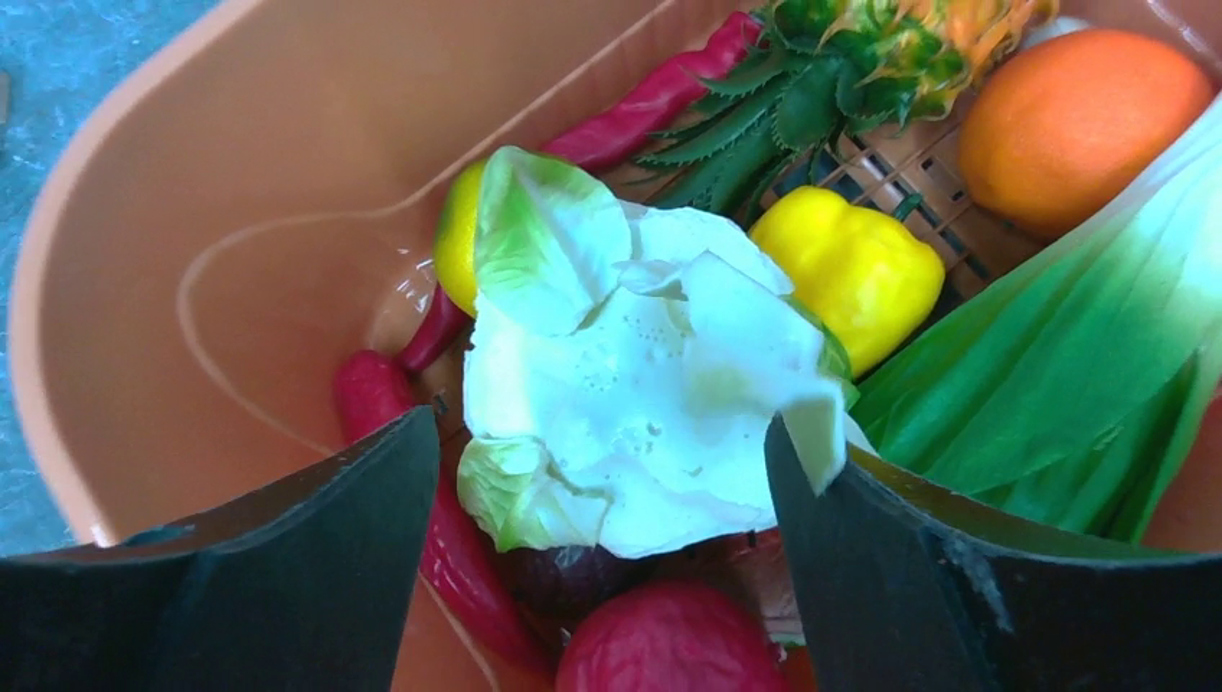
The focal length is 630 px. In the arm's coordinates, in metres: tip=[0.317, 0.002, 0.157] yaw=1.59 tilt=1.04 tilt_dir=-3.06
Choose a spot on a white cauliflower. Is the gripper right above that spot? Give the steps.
White cauliflower: at (636, 391)
Spot straight below the gripper: (608, 420)
Offset right in the image ≈ 0.008 m
Offset up in the image ≈ 0.008 m
Image right, in the arm's axes = (cos(yaw), sin(yaw)) = (cos(1.59), sin(1.59)) = (-0.019, 1.000)
Image up, in the arm's axes = (-sin(yaw), cos(yaw)) = (-1.000, -0.019)
Move = offset right × image right + offset up × image up = 0.008 × (-0.019, 1.000) + 0.008 × (-1.000, -0.019) = (-0.008, 0.008) m
Goal = tip + move = (0.317, 0.002) + (-0.008, 0.008) = (0.309, 0.010) m
Length of the move = √((-0.008)² + 0.008²) = 0.011 m
Lined up (within 0.02 m)? 0.011 < 0.02, so yes
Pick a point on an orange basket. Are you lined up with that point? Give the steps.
Orange basket: at (218, 216)
Spot straight below the gripper: (608, 420)
Offset right in the image ≈ -0.124 m
Offset up in the image ≈ 0.064 m
Image right, in the arm's axes = (cos(yaw), sin(yaw)) = (cos(1.59), sin(1.59)) = (-0.019, 1.000)
Image up, in the arm's axes = (-sin(yaw), cos(yaw)) = (-1.000, -0.019)
Move = offset right × image right + offset up × image up = -0.124 × (-0.019, 1.000) + 0.064 × (-1.000, -0.019) = (-0.062, -0.125) m
Goal = tip + move = (0.317, 0.002) + (-0.062, -0.125) = (0.255, -0.123) m
Length of the move = √((-0.062)² + (-0.125)²) = 0.140 m
Lined up (within 0.02 m)? 0.140 ≥ 0.02, so no
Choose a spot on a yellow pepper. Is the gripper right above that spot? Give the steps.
Yellow pepper: at (852, 265)
Spot straight below the gripper: (608, 420)
Offset right in the image ≈ 0.077 m
Offset up in the image ≈ 0.052 m
Image right, in the arm's axes = (cos(yaw), sin(yaw)) = (cos(1.59), sin(1.59)) = (-0.019, 1.000)
Image up, in the arm's axes = (-sin(yaw), cos(yaw)) = (-1.000, -0.019)
Move = offset right × image right + offset up × image up = 0.077 × (-0.019, 1.000) + 0.052 × (-1.000, -0.019) = (-0.053, 0.076) m
Goal = tip + move = (0.317, 0.002) + (-0.053, 0.076) = (0.264, 0.078) m
Length of the move = √((-0.053)² + 0.076²) = 0.093 m
Lined up (within 0.02 m)? 0.093 ≥ 0.02, so no
